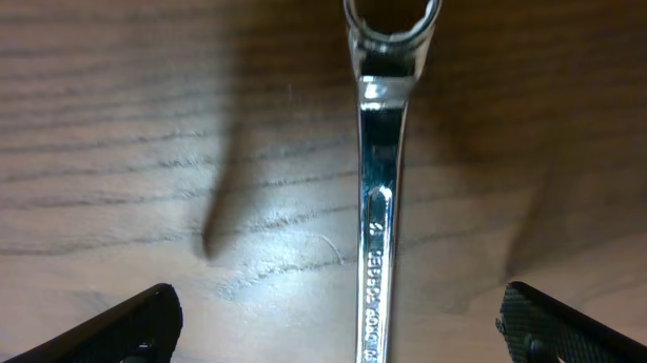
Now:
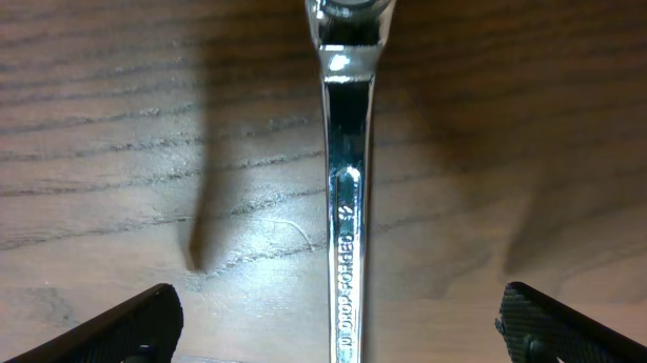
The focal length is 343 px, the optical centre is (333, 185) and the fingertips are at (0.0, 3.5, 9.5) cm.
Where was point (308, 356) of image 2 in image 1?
out of view
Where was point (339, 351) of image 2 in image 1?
out of view
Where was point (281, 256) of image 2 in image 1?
[311, 268]
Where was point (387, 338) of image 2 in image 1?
[410, 351]
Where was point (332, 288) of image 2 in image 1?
[360, 301]
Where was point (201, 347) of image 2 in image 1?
[229, 354]
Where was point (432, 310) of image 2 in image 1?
[454, 325]
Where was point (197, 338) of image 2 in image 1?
[226, 345]
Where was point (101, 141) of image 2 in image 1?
[152, 158]
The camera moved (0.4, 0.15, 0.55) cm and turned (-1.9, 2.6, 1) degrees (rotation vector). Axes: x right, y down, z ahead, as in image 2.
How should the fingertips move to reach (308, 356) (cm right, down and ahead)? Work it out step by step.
In image 1: out of view, so can't triangulate
Estimated depth ≈ 12.2 cm
Right of the camera = (x - centre x) · depth / focal length = (308 - 333) · 12.2 / 343 = -0.9 cm
Down from the camera = (y - centre y) · depth / focal length = (356 - 185) · 12.2 / 343 = 6.1 cm
Offset = (right, down, depth) - fingertips = (-0.9, 6.1, 12.2) - (0.0, 3.5, 9.5) = (-0.9, 2.6, 2.7) cm
If I closed now, would that point be between the fingertips? no
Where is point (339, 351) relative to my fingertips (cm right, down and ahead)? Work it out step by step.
In image 1: out of view, so can't triangulate
Estimated depth ≈ 10.4 cm
Right of the camera = (x - centre x) · depth / focal length = (339 - 333) · 10.4 / 343 = 0.2 cm
Down from the camera = (y - centre y) · depth / focal length = (351 - 185) · 10.4 / 343 = 5.0 cm
Offset = (right, down, depth) - fingertips = (0.2, 5.0, 10.4) - (0.0, 3.5, 9.5) = (0.2, 1.5, 0.9) cm
If I closed now, would that point be between the fingertips? no
